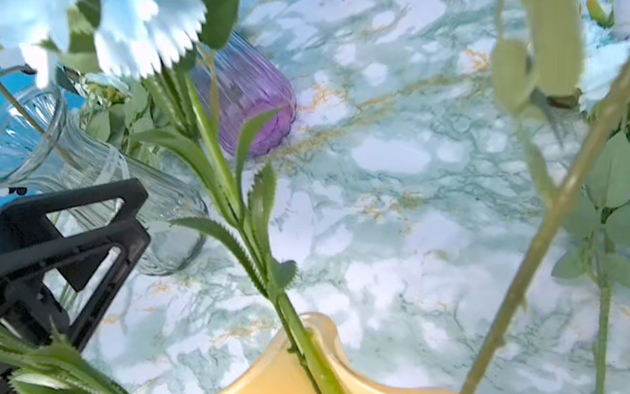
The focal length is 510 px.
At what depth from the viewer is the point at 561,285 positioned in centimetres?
39.6

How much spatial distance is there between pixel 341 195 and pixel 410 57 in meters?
0.17

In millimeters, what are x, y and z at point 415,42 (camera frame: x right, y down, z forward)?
(110, -160, 563)

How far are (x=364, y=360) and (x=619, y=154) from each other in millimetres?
244

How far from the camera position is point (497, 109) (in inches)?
19.09

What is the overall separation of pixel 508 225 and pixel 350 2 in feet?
1.11

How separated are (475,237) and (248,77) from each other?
0.27 meters

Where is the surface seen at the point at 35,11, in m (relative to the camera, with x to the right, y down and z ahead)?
(-0.067, -0.042, 0.120)

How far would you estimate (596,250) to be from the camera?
14.79 inches

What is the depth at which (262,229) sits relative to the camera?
0.16 meters

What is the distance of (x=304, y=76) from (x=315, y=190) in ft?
0.50

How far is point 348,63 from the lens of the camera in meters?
0.59

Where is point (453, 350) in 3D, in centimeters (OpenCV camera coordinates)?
(10.8, 11.1, 40.8)

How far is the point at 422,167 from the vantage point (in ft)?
1.61

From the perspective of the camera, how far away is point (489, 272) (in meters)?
0.42

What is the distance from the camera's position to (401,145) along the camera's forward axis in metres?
0.51

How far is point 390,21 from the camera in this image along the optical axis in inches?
23.30

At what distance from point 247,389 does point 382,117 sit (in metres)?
0.37
